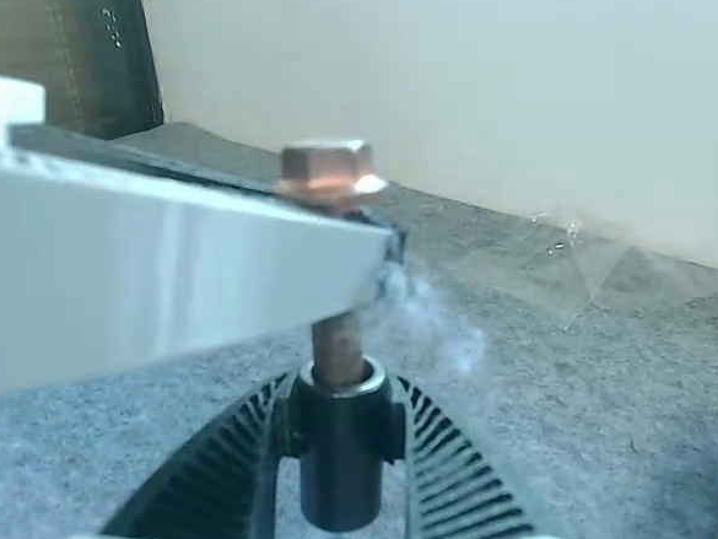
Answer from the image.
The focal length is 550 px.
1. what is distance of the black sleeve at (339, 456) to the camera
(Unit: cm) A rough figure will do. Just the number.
11
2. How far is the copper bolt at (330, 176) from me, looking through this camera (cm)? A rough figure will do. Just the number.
10
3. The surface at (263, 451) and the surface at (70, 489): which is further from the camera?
surface at (70, 489)
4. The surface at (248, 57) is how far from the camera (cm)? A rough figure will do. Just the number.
62
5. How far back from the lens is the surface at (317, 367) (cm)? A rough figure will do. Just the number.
11
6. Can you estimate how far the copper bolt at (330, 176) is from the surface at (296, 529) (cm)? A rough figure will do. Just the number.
19
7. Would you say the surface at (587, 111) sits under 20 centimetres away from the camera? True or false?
False.
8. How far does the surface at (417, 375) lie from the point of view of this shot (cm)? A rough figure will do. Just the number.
32
